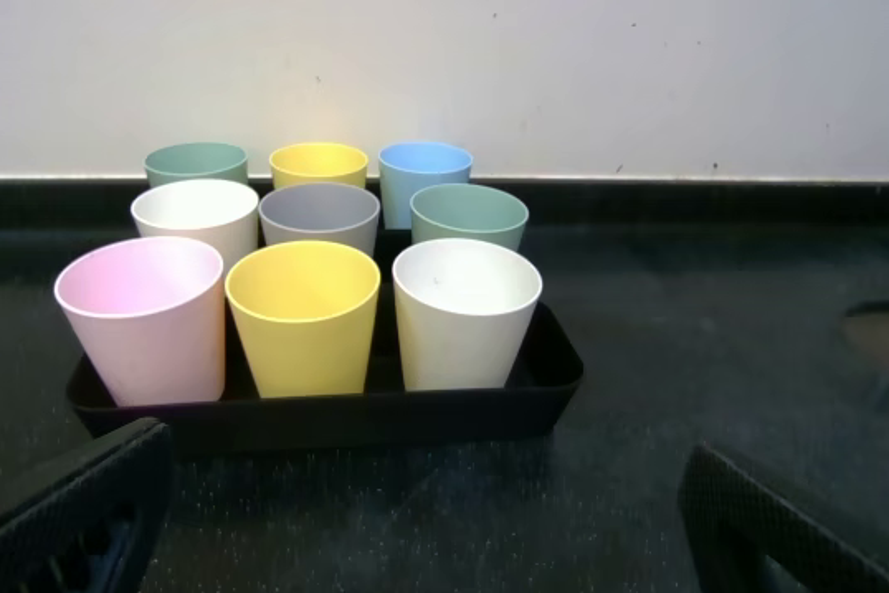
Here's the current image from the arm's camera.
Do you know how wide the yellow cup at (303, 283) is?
63 millimetres wide.

